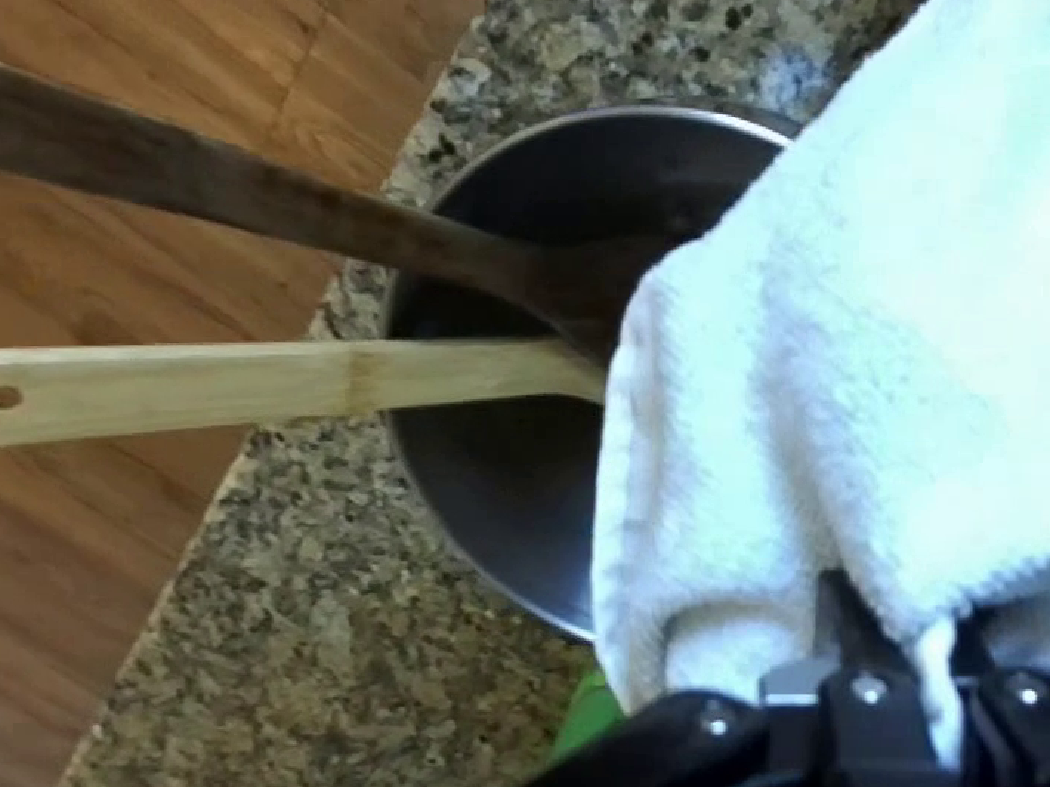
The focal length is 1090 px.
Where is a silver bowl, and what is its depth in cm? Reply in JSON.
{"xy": [639, 169], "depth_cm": 33.2}
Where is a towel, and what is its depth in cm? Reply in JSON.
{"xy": [942, 361], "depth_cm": 13.9}
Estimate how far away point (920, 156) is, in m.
0.148
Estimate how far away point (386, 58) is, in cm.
130.9
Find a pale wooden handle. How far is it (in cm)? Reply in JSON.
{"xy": [107, 391], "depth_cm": 30.4}
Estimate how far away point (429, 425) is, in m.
0.386
